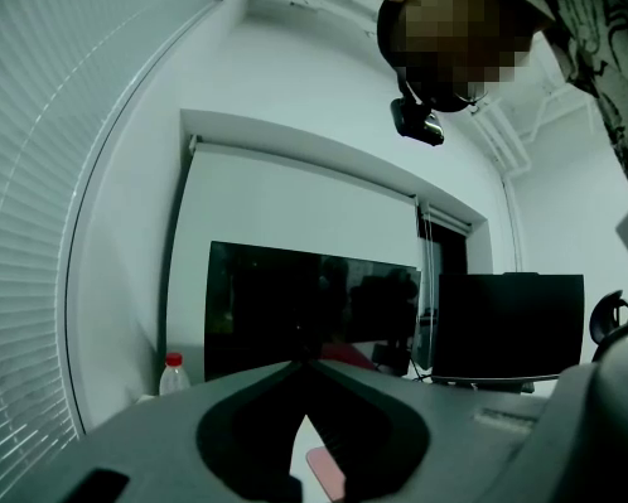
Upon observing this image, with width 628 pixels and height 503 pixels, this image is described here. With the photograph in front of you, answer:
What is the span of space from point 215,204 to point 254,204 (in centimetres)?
15.7

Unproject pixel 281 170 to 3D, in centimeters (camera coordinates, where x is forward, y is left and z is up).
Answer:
(83.2, 14.1, 36.9)

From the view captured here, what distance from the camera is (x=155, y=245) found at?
1.864 feet

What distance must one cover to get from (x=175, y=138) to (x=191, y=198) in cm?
25.7

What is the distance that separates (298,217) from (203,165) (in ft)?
1.52

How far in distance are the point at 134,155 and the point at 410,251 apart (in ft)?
4.18

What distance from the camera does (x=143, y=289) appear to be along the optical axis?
1.576 feet

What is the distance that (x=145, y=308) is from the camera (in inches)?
19.33

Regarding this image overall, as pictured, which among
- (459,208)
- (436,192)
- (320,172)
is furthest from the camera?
(459,208)

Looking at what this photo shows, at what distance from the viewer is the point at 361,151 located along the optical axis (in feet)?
2.78

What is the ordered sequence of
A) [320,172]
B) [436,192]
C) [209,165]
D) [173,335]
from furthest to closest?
[436,192]
[320,172]
[209,165]
[173,335]

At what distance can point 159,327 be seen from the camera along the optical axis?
1.951 ft

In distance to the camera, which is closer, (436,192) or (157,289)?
(157,289)

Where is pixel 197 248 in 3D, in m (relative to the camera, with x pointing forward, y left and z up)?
(0.640, 0.436, 0.016)

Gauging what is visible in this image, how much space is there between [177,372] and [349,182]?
40.20 inches

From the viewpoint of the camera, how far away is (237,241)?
0.70m

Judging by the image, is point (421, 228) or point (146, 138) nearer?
point (146, 138)

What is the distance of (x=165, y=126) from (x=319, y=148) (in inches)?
24.66

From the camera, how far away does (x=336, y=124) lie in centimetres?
82.0

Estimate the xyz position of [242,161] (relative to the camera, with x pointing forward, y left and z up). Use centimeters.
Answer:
(76.8, 30.4, 39.8)

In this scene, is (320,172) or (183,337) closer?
(183,337)

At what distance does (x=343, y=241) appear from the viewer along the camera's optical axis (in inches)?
35.02

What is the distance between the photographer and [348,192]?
0.95 meters
